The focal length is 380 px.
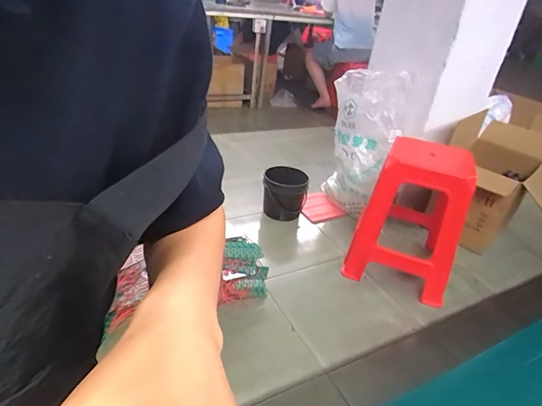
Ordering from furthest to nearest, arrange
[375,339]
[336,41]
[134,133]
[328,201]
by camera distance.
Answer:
[336,41]
[328,201]
[375,339]
[134,133]

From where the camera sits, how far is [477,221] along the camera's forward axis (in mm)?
1542

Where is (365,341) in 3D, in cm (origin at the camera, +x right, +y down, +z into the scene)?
(30.5, 44.6, 122.5)

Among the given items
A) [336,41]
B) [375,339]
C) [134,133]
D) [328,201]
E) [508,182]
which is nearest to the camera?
[134,133]

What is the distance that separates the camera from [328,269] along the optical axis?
145.9 cm

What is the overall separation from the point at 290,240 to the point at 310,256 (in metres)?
0.130

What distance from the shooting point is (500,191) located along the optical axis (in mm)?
1398

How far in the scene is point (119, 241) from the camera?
0.624 ft

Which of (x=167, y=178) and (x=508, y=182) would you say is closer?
(x=167, y=178)

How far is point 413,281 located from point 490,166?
754mm

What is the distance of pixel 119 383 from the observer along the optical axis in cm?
13.2

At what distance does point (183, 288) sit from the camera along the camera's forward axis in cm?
20.2

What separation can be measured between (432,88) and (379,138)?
0.261m

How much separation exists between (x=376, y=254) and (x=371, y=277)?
5.78 inches

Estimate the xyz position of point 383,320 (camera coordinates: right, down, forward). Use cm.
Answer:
(36.1, 37.8, 121.8)

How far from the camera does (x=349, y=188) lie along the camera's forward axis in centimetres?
168.6

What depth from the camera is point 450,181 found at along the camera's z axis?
1156mm

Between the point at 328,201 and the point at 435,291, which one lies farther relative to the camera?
the point at 328,201

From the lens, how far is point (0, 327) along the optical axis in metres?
0.172

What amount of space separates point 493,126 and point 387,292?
126.8 cm

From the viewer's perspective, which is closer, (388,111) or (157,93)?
(157,93)

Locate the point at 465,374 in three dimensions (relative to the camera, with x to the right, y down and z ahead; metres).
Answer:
(0.123, 0.108, 0.240)

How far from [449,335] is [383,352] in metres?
0.208
